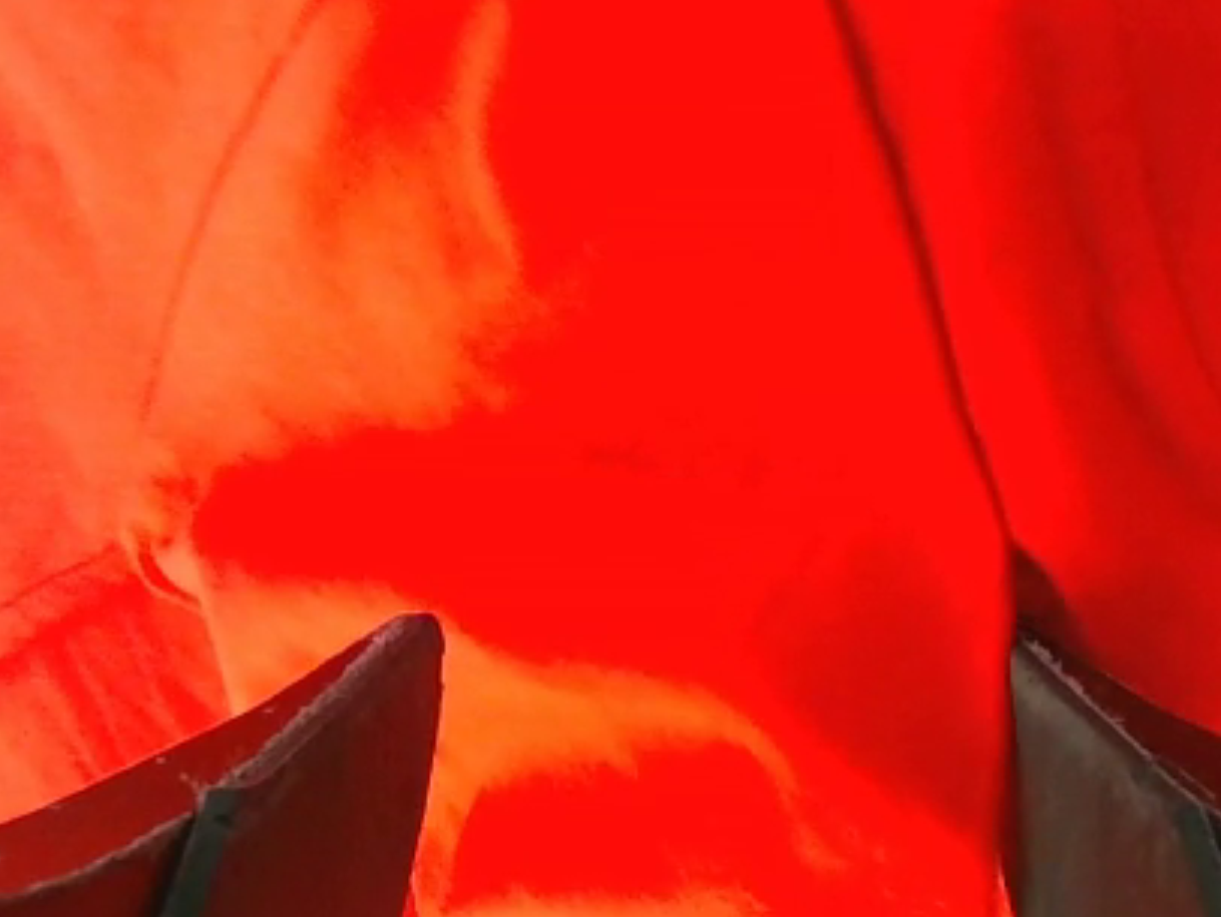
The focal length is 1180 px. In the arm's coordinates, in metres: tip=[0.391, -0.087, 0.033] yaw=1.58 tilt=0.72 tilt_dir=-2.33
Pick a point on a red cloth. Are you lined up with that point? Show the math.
Red cloth: pixel (621, 214)
Going straight down, the gripper lands at: (717, 631)
Gap right in the picture ≈ -0.018 m
Gap up in the picture ≈ 0.050 m
Picture right, in the arm's axes = (cos(yaw), sin(yaw)) = (cos(1.58), sin(1.58)) = (-0.009, 1.000)
Picture up, in the arm's axes = (-sin(yaw), cos(yaw)) = (-1.000, -0.009)
Move = gap right · picture right + gap up · picture up = -0.018 · (-0.009, 1.000) + 0.050 · (-1.000, -0.009) = (-0.050, -0.018) m
Target = tip + move = (0.391, -0.087) + (-0.050, -0.018) = (0.341, -0.105) m
Length of the move = √((-0.050)² + (-0.018)²) = 0.053 m
Lined up (within 0.02 m)? 0.053 ≥ 0.02, so no
